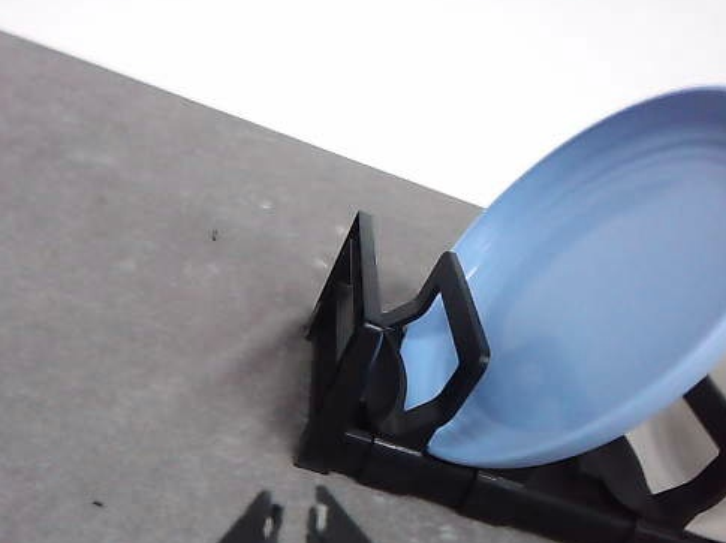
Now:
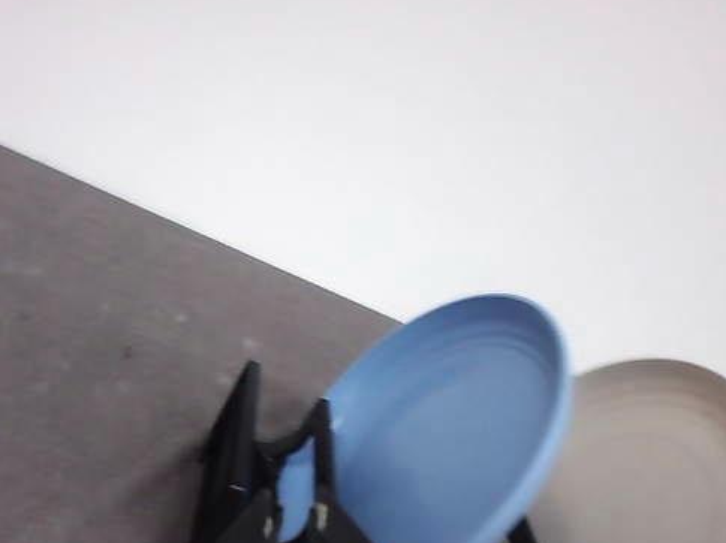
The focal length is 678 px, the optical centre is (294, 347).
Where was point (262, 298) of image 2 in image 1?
[348, 189]
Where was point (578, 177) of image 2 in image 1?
[703, 21]
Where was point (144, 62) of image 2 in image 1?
out of view
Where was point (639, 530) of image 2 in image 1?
out of view
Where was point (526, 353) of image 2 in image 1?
[715, 150]
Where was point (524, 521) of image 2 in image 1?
[706, 378]
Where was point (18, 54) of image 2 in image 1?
out of view
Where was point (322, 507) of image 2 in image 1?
on the gripper
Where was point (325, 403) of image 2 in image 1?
[452, 255]
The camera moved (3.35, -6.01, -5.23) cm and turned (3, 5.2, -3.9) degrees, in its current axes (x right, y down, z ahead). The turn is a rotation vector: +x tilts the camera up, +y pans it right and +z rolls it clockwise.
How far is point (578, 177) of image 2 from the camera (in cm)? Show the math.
Match in image 1: (703, 21)
Lens distortion: small
Without the rotation = (703, 21) rotated by (-3, -5.2, 3.9) degrees = (634, 103)
Disparity in y = 103 - 177 = -74 px
Pixels from centre = 103 - 347 = -244 px
Depth = (focal length · move down - pixels from centre · move ahead) / disparity = (678 · (-6.01) - (-244) · (-5.23)) / (-74) = (-4074.78 - 1276.12) / (-74) = -5350.9 / (-74) = 72.3 cm
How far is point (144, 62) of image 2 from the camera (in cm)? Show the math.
Match in image 1: out of view, so can't triangulate
Estimated depth ≈ 66.3 cm
